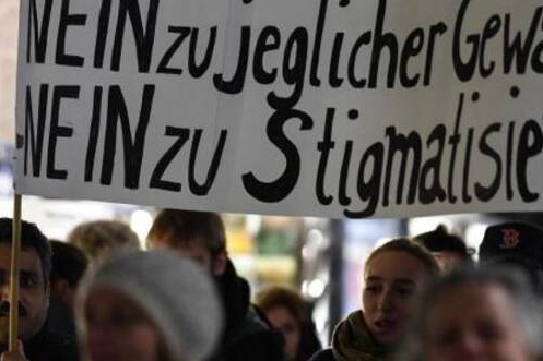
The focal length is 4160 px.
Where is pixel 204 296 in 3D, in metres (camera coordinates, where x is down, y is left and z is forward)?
(0.23, 0.13, 8.21)

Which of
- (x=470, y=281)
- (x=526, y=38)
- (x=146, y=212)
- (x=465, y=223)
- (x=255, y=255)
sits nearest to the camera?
(x=470, y=281)

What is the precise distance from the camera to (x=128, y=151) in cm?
1237

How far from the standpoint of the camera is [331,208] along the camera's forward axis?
41.1 feet

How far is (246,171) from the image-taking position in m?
12.6

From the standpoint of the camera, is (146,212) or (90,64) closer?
(90,64)

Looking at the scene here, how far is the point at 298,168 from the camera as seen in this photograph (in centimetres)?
1256

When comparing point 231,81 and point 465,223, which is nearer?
point 231,81

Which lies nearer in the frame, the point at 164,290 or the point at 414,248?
the point at 164,290

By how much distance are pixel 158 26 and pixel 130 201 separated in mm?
575

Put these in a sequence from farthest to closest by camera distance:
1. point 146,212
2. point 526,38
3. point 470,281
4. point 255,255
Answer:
1. point 255,255
2. point 146,212
3. point 526,38
4. point 470,281

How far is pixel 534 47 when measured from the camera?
11947 millimetres

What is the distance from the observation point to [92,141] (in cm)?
1225

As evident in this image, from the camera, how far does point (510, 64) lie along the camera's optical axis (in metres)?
12.0

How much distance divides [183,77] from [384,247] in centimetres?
87

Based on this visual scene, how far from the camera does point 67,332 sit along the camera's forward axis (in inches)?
591

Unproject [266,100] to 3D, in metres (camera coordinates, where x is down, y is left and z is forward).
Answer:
(-0.24, 0.02, 12.67)

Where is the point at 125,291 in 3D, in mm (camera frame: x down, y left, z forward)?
(216, 283, 8053)

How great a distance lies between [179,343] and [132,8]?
4.53 metres

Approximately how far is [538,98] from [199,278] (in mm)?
3809

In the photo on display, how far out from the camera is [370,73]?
12666mm

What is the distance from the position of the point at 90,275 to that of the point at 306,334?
11.9 meters

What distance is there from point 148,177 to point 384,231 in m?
23.1
